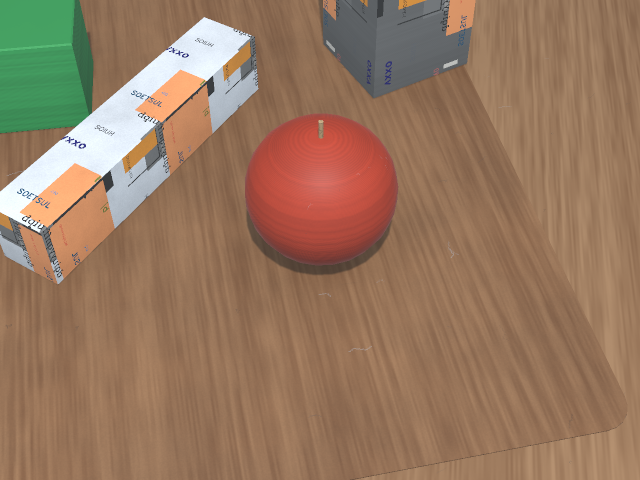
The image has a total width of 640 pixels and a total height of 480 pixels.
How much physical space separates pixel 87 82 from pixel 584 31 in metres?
0.335

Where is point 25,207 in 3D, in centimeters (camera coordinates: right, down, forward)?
(-15.1, -1.7, 49.4)

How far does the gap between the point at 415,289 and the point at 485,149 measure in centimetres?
11.9

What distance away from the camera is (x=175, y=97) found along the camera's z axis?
550 millimetres

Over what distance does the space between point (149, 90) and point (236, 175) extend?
70 millimetres

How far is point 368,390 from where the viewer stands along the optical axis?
0.469 meters

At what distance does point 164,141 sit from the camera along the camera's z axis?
548mm

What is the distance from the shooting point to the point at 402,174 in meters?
0.568

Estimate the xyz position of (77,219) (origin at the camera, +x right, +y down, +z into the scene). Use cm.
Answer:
(-12.7, -1.1, 50.5)

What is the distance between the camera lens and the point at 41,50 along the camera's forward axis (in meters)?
0.552

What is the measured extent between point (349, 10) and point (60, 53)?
0.176 m

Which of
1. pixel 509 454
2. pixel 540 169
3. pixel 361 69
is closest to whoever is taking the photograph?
pixel 509 454

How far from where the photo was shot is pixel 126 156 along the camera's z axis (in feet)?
1.710

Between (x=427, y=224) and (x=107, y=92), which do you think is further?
(x=107, y=92)

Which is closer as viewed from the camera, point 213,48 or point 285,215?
point 285,215

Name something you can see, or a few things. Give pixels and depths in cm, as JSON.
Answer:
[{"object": "box", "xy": [125, 149], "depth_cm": 52.2}]

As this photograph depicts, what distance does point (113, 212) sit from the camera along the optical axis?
1.745 ft

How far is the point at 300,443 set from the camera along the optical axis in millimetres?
450
